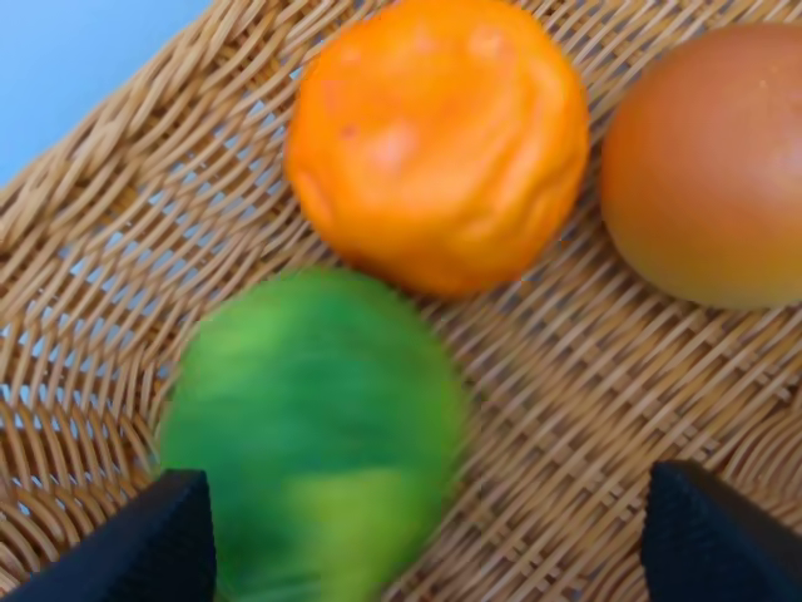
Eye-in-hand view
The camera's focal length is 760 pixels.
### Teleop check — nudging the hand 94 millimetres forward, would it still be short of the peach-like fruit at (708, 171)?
no

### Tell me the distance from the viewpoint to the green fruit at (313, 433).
134 millimetres

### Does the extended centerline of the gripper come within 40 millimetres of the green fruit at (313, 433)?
yes

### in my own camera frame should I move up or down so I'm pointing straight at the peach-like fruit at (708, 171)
up

